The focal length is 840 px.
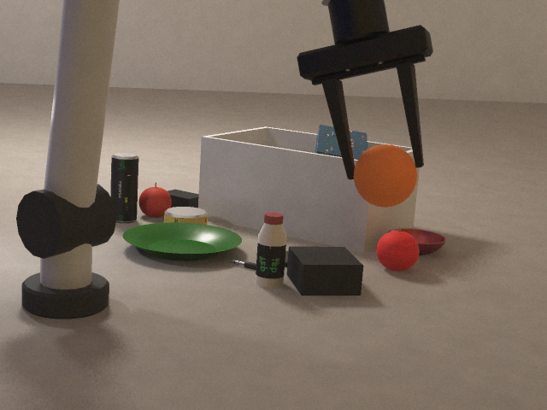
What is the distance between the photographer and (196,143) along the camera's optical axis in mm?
2749

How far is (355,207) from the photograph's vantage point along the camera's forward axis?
5.168ft

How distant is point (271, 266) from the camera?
52.24 inches

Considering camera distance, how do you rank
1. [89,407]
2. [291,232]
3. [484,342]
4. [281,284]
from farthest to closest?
[291,232], [281,284], [484,342], [89,407]

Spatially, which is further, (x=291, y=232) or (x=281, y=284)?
(x=291, y=232)

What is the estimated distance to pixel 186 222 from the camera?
5.308ft

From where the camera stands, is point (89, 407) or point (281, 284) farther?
point (281, 284)

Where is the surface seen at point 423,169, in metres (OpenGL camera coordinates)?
(0.452, 0.107, -2.540)

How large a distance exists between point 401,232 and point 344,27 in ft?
2.19

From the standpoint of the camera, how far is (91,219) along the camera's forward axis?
3.759ft

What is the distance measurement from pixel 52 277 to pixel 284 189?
1.980 ft

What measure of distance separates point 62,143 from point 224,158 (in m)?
0.63

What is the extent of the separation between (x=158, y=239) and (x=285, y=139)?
19.09 inches

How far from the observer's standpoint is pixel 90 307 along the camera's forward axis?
1.15 m

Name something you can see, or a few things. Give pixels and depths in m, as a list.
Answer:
- box (324, 271): 1.305 m
- plate (182, 240): 1.559 m
- bottle (271, 252): 1.322 m
- can (125, 186): 1.648 m

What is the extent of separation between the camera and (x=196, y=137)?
286.1 cm

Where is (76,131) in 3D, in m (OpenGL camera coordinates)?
(-0.257, 0.096, -1.097)

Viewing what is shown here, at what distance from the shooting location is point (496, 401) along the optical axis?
3.221ft
